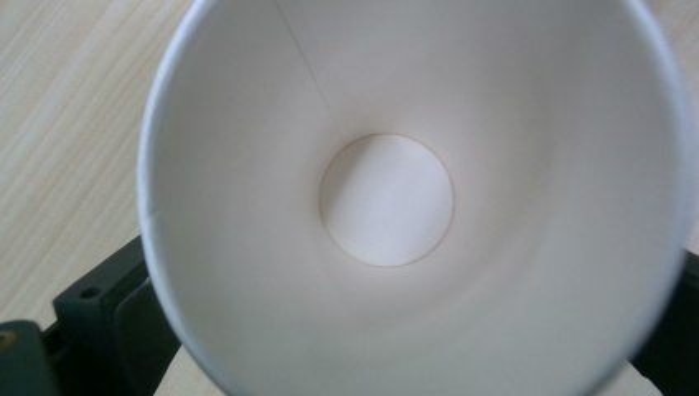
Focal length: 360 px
camera range to pixel (71, 251) = 17 cm.
est. distance pixel (71, 251) to pixel (595, 56) = 22 cm.
depth of pixel (595, 56) = 7 cm.
pixel (210, 80) distance from viewpoint = 7 cm.
pixel (210, 80) → pixel (119, 50) length = 15 cm.
distance between pixel (412, 187) and pixel (259, 73) = 10 cm.
depth at pixel (650, 355) = 7 cm.
